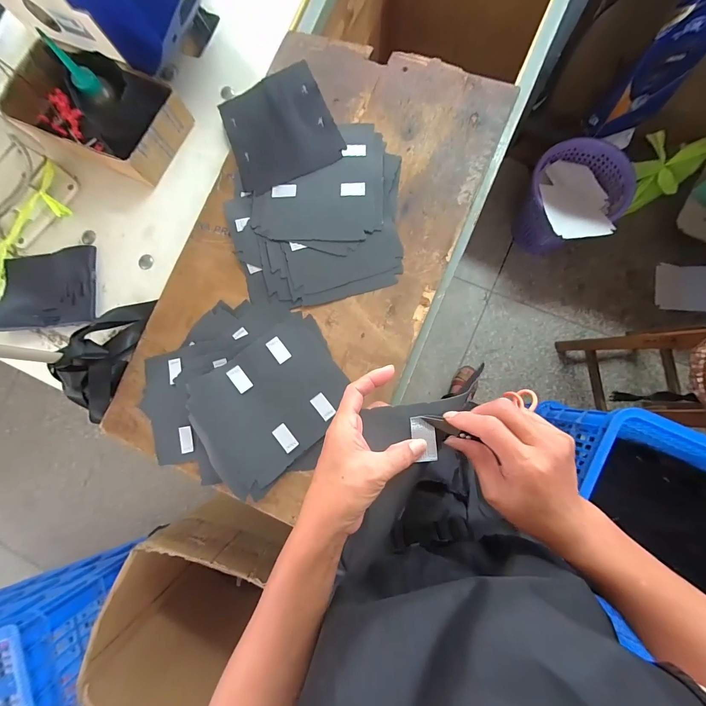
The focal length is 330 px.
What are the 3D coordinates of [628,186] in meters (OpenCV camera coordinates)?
(0.890, -0.536, 1.056)

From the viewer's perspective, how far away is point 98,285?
0.535 meters

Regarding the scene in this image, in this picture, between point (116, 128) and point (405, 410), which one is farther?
point (116, 128)

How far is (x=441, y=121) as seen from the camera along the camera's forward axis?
0.518m

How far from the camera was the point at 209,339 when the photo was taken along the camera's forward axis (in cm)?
48.9

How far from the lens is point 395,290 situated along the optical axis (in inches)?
19.11

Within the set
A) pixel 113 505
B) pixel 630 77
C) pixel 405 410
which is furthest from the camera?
pixel 113 505

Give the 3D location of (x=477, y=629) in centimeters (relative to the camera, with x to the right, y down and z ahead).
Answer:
(6.5, 14.4, 17.1)

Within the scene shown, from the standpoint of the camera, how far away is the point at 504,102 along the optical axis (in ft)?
1.701

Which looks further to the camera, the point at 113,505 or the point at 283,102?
the point at 113,505

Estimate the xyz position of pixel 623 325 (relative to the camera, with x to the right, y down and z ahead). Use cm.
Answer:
(101.8, -10.4, 123.1)

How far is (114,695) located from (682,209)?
212.4 centimetres

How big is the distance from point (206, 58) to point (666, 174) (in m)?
1.500

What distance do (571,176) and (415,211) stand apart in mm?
926

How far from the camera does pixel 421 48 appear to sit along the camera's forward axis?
94.7 centimetres

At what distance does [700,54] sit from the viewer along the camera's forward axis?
2.759ft

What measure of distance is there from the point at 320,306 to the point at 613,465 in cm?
92.1

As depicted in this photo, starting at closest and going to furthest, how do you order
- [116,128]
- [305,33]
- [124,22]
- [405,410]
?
[405,410] < [124,22] < [116,128] < [305,33]

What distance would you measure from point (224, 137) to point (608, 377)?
1441 millimetres

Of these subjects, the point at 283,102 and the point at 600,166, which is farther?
the point at 600,166

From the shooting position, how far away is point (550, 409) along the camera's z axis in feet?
2.784

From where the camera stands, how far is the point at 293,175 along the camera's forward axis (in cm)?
50.3

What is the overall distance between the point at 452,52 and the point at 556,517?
1194 mm
